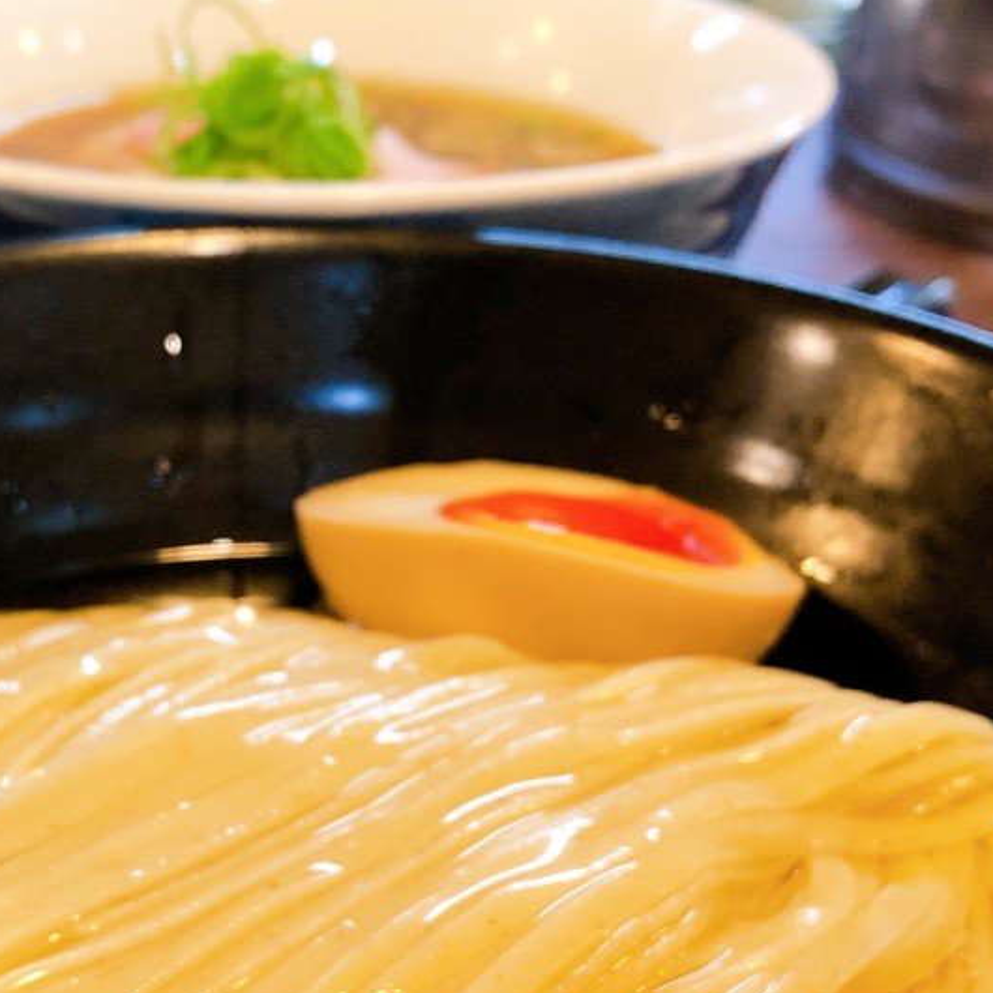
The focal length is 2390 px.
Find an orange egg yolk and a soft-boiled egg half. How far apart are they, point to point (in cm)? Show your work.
Orange egg yolk: at (607, 521), depth ≈ 29.9 cm
Soft-boiled egg half: at (542, 563), depth ≈ 29.4 cm
Difference across the image ≈ 1.1 cm
Depth difference = 29.9 - 29.4 = 0.5 cm
Total distance = sqrt(difference across the image^2 + depth difference^2) = sqrt(1.1^2 + 0.5^2) = 1.2 cm
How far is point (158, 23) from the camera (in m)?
0.427
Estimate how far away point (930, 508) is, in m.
0.292
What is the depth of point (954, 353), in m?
0.289
